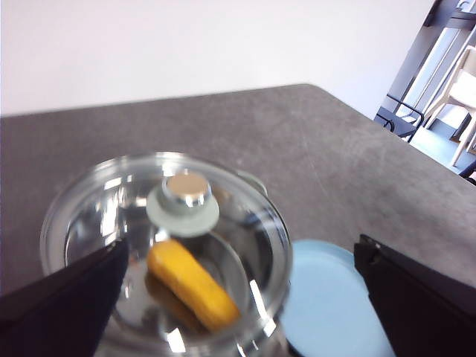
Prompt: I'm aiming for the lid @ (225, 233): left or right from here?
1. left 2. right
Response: 1

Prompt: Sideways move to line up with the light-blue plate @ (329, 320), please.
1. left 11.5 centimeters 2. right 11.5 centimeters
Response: 2

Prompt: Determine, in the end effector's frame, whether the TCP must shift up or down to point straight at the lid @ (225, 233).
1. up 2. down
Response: 2

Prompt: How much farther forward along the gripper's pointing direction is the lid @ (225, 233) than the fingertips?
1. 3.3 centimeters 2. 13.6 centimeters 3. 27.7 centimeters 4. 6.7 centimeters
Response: 3

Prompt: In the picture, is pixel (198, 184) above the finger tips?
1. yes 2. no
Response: 1

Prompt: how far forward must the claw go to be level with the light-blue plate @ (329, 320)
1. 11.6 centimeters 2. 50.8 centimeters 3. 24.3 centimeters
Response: 3

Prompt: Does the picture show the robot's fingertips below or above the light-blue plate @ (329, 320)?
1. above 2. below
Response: 1

